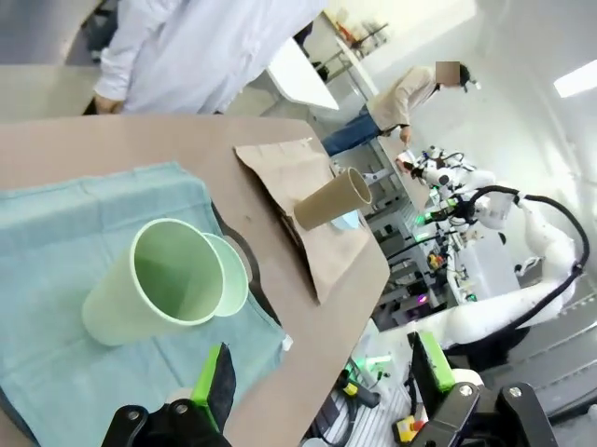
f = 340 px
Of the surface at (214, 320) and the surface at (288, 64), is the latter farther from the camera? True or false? True.
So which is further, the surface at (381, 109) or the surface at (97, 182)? The surface at (381, 109), I'd say.
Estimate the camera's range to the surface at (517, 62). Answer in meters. About 3.18 m from the camera.
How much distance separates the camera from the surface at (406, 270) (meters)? Roughly 2.79 m.
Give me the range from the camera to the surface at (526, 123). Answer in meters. Maybe 3.46 m.
